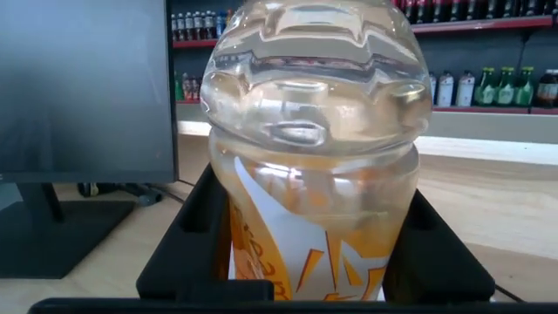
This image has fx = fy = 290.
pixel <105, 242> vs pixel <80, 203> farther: Pixel <80, 203>
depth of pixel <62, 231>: 0.43m
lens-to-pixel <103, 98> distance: 0.37m
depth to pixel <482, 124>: 0.28m
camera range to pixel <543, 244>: 0.36m
